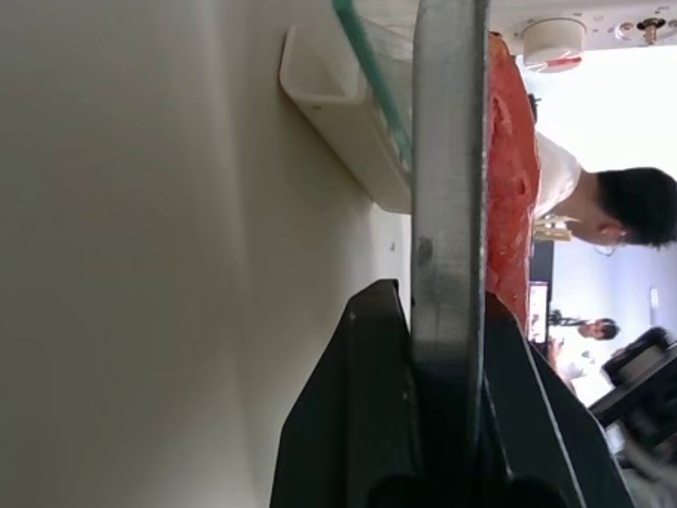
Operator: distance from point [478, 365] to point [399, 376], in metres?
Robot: 0.009
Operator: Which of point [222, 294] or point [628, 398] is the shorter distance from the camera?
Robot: point [222, 294]
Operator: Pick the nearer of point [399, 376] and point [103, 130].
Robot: point [399, 376]
